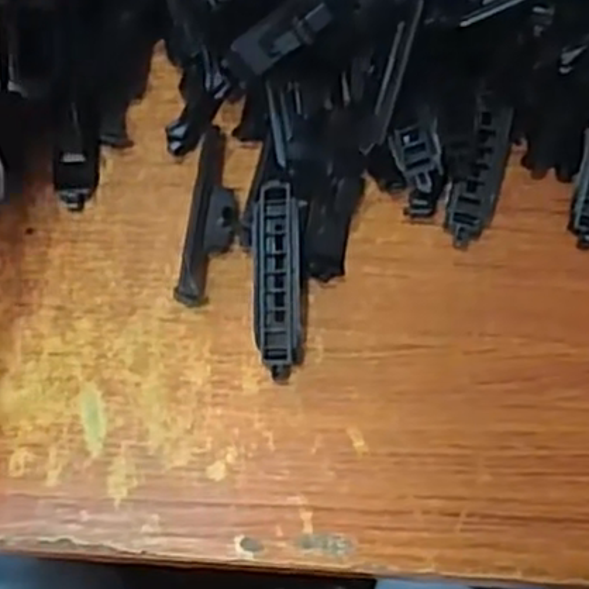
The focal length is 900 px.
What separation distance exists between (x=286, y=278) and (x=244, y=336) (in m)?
0.031

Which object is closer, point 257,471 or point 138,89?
point 257,471

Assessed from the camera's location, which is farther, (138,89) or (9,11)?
(138,89)

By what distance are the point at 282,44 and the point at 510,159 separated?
0.115m

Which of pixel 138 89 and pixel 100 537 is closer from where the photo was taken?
pixel 100 537

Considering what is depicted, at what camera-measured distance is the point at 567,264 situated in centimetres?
39.0

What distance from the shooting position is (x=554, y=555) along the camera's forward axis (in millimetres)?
346

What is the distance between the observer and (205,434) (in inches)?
14.19

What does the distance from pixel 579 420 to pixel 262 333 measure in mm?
133

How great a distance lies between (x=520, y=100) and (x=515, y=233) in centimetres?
5.7

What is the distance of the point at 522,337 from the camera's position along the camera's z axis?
0.376m

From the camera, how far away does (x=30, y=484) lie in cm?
35.2

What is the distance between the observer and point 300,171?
1.241 feet

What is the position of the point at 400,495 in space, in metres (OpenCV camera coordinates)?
(0.042, 0.078, 0.354)

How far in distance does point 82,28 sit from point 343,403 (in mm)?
195

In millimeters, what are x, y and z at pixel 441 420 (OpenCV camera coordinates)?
(59, 51, 366)

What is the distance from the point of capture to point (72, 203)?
39.2 centimetres

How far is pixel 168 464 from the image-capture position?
1.169 ft

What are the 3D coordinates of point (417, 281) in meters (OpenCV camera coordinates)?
(0.053, -0.006, 0.386)

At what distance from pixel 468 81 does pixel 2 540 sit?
272 millimetres

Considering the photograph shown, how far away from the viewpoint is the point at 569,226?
0.392m
